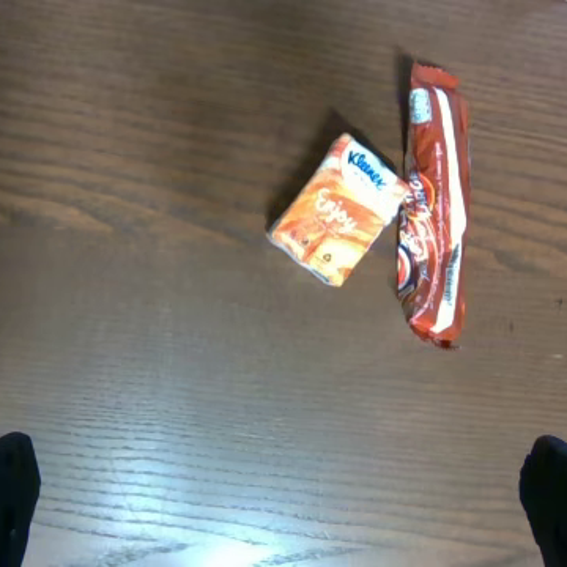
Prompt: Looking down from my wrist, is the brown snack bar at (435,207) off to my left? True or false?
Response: False.

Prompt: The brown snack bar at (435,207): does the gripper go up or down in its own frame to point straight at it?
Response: down

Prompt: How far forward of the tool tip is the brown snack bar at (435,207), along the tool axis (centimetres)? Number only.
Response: 22.2

